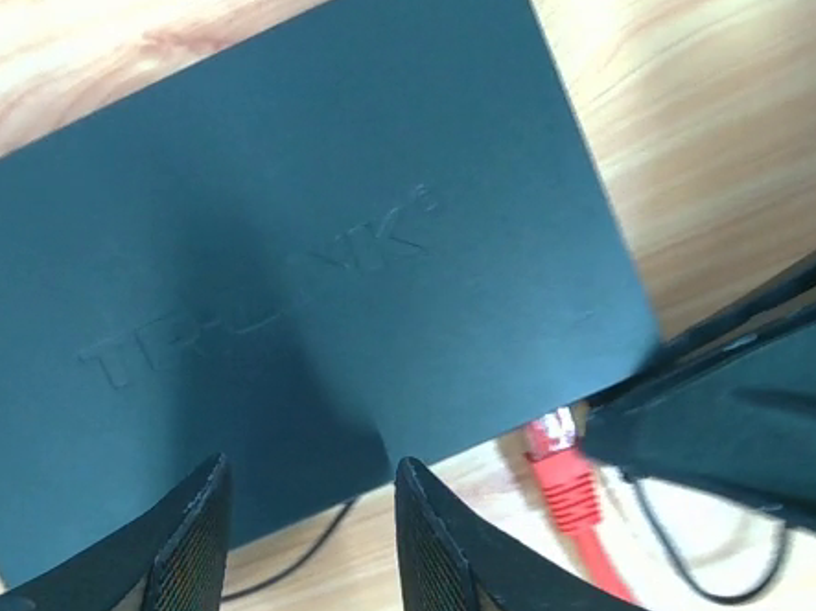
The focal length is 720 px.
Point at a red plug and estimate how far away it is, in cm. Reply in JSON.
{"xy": [560, 470], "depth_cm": 16.9}
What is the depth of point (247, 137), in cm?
15.0
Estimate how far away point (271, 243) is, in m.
0.153
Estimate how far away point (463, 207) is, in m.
0.152
